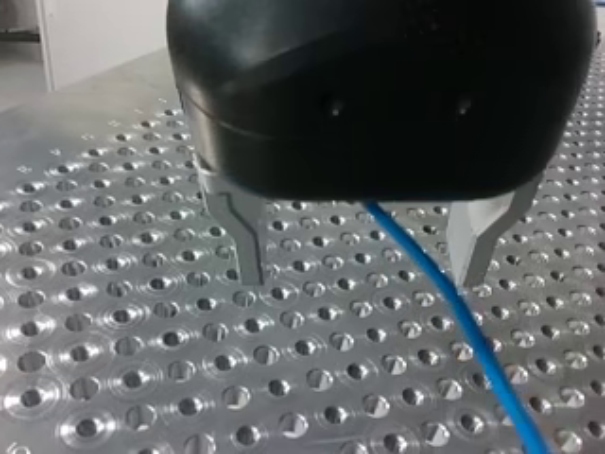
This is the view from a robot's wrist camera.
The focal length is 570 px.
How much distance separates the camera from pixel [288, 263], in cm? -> Close to 23 centimeters.
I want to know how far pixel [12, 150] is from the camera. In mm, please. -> Maybe 274 millimeters.
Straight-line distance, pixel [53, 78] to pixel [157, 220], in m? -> roughly 1.59 meters
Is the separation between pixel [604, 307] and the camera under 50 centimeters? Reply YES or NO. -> YES
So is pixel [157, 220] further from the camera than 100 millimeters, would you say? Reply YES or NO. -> YES
